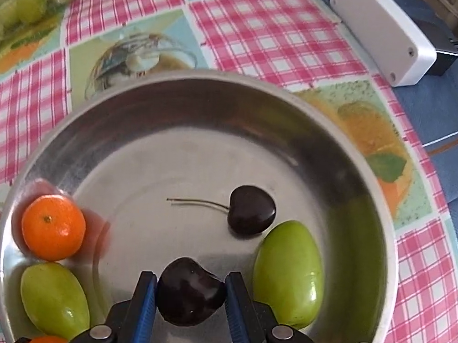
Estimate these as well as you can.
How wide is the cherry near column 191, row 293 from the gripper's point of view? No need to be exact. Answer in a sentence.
It's about 3 cm across.
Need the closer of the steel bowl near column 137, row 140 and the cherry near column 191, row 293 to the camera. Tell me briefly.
Going with the cherry.
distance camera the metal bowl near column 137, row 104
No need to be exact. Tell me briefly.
Around 17 cm.
